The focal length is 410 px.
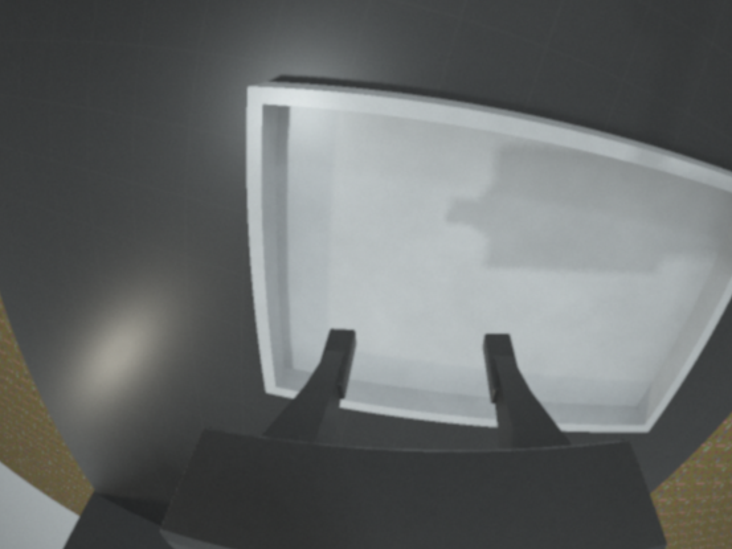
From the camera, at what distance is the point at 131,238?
26.2 centimetres

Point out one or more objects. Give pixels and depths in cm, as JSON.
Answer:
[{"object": "tray", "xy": [485, 254], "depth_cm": 22.0}]

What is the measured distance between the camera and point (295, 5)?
0.565 ft

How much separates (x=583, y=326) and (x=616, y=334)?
0.027 metres

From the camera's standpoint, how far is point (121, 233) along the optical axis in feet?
0.857

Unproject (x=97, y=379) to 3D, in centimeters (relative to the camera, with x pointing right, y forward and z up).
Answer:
(-28.4, 36.4, -10.9)

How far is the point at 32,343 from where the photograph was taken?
367 millimetres

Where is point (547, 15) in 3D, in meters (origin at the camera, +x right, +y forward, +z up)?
(0.082, 0.154, 0.122)

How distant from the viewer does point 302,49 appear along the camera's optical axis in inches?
7.22

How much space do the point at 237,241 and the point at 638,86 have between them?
242mm

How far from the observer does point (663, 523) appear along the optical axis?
1.642 metres

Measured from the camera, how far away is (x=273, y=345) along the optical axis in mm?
259

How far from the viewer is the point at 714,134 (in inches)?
6.29

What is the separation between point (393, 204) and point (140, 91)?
6.57 inches
